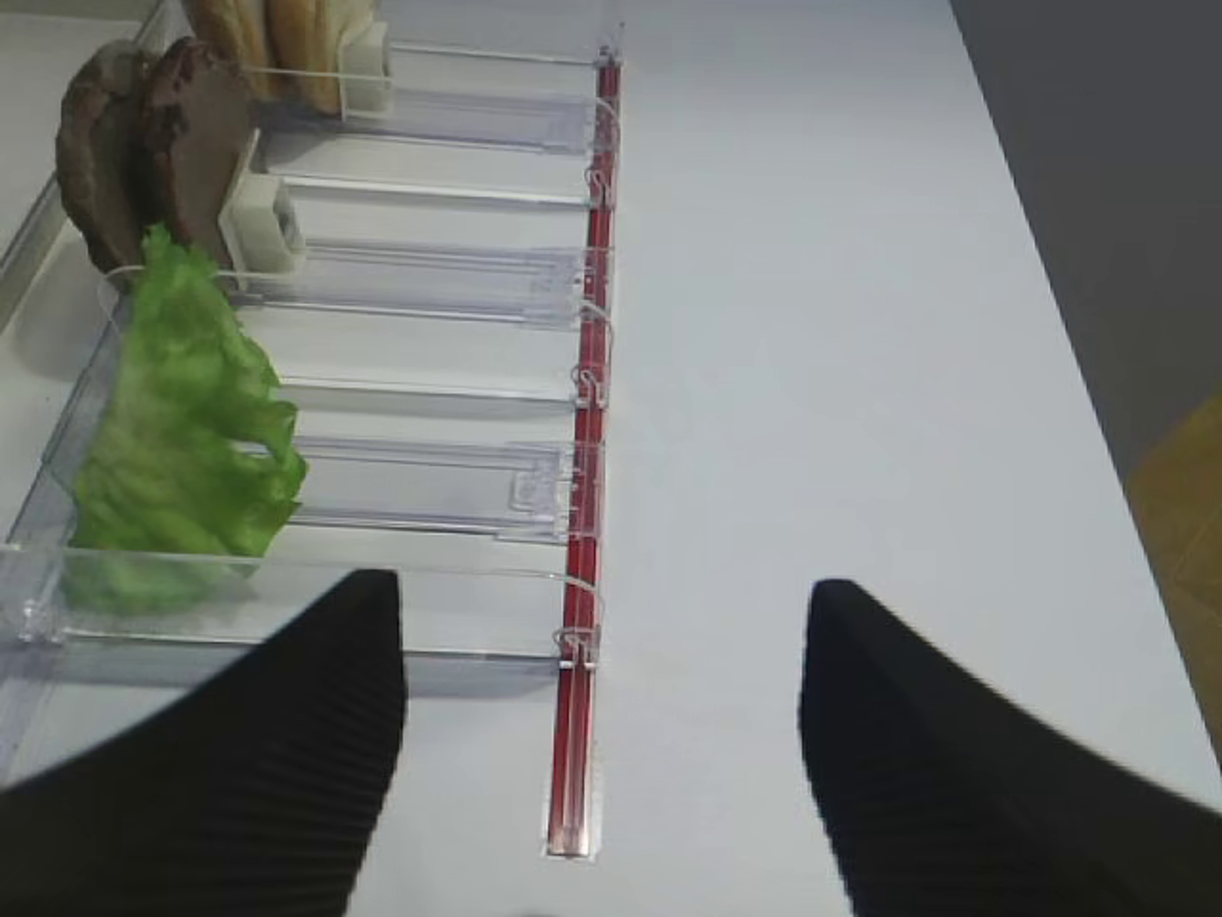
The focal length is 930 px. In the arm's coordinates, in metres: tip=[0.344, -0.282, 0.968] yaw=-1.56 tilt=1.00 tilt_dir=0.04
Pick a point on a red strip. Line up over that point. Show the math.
Red strip: pixel (575, 707)
Spot straight below the gripper: (627, 878)
Gap right in the image ≈ -0.015 m
Gap up in the image ≈ 0.047 m
Image right, in the arm's axes = (cos(yaw), sin(yaw)) = (cos(-1.56), sin(-1.56)) = (0.011, -1.000)
Image up, in the arm's axes = (-sin(yaw), cos(yaw)) = (1.000, 0.011)
Move = gap right * image right + gap up * image up = -0.015 * (0.011, -1.000) + 0.047 * (1.000, 0.011) = (0.047, 0.016) m
Goal = tip + move = (0.344, -0.282) + (0.047, 0.016) = (0.391, -0.266) m
Length of the move = sqrt(0.047^2 + 0.016^2) = 0.050 m
Lined up before the move (within 0.02 m)? 0.050 >= 0.02, so no
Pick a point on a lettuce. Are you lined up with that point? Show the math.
Lettuce: pixel (193, 469)
Spot straight below the gripper: (627, 878)
Gap right in the image ≈ -0.125 m
Gap up in the image ≈ 0.097 m
Image right, in the arm's axes = (cos(yaw), sin(yaw)) = (cos(-1.56), sin(-1.56)) = (0.011, -1.000)
Image up, in the arm's axes = (-sin(yaw), cos(yaw)) = (1.000, 0.011)
Move = gap right * image right + gap up * image up = -0.125 * (0.011, -1.000) + 0.097 * (1.000, 0.011) = (0.096, 0.126) m
Goal = tip + move = (0.344, -0.282) + (0.096, 0.126) = (0.440, -0.156) m
Length of the move = sqrt(0.096^2 + 0.126^2) = 0.158 m
Lined up (within 0.02 m)? 0.158 >= 0.02, so no
